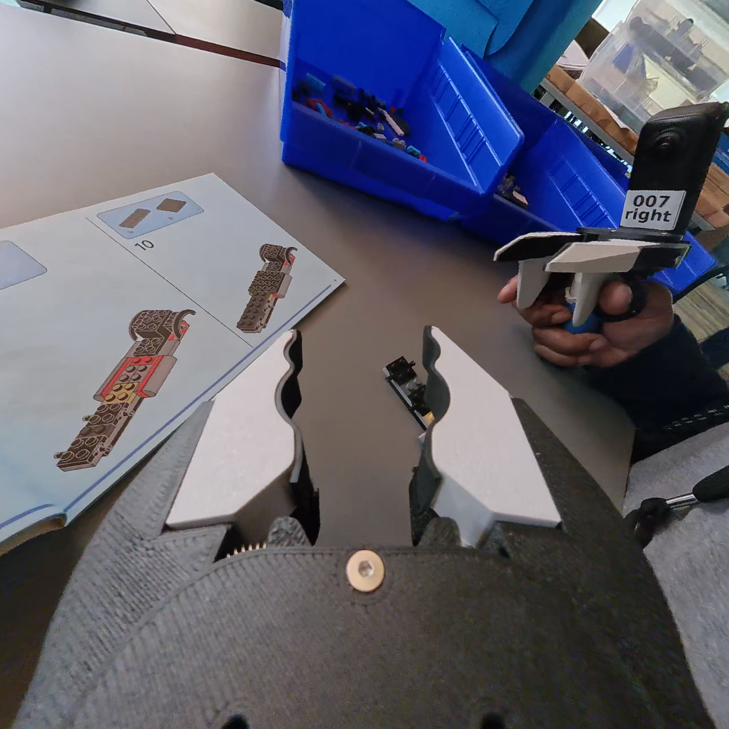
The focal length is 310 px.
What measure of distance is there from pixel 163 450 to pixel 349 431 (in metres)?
0.109

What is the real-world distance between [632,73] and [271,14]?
4.746ft

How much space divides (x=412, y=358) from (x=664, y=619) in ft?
0.607

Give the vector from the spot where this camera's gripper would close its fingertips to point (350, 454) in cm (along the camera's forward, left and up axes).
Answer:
(1.6, 0.8, -6.6)

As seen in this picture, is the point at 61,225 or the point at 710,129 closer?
the point at 61,225

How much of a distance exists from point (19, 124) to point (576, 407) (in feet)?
1.495

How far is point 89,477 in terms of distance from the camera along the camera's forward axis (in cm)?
11.5

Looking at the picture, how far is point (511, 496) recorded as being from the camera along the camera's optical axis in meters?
0.066

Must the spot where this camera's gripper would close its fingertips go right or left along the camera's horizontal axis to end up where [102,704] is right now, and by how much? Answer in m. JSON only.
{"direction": "left", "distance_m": 0.033}

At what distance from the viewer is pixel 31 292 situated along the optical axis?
138 millimetres

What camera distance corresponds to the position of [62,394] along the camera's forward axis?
124 mm

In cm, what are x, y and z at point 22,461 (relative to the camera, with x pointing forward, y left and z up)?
(11.0, 12.3, -3.5)

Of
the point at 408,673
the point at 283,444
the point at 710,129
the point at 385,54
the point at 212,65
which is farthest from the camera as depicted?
the point at 385,54

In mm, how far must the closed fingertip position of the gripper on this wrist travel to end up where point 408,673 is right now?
126

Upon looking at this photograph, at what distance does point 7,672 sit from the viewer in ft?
0.291

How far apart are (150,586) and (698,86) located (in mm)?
1888

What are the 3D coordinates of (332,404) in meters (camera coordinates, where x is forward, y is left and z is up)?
(0.179, 0.019, -0.023)

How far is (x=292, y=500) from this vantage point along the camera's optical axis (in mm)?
73

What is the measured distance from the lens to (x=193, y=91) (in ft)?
0.886

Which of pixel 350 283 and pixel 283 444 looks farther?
pixel 350 283

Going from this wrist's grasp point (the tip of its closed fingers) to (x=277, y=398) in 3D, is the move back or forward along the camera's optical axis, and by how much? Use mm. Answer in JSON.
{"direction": "back", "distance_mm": 60}

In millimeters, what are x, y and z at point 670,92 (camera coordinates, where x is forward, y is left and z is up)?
(1118, -1118, 993)

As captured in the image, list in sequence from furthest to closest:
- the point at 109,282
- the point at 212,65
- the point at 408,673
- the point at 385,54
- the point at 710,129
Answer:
the point at 385,54 → the point at 212,65 → the point at 710,129 → the point at 109,282 → the point at 408,673

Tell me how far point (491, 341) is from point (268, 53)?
17.47 inches

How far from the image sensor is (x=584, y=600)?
1.98 inches

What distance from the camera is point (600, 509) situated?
0.207ft

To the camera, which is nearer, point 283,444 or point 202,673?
point 202,673
